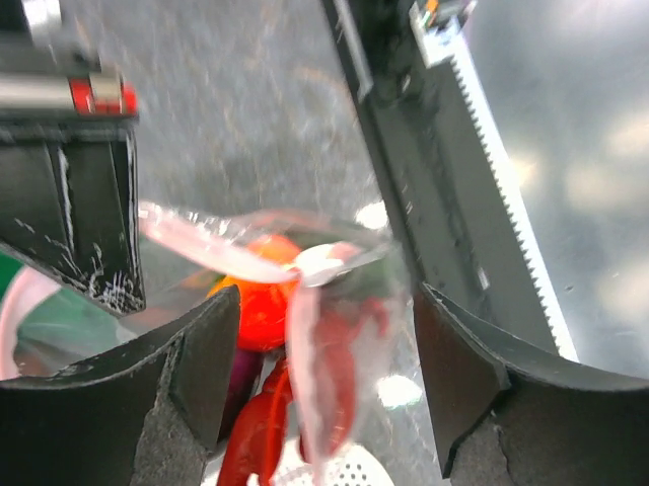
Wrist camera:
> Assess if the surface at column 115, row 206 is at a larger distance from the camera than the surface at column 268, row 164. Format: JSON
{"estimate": false}
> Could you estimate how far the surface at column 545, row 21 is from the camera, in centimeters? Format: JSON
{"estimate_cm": 47.3}
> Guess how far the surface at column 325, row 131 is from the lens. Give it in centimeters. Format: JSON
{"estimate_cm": 49.1}
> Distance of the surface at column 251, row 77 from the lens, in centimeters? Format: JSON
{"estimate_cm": 51.2}
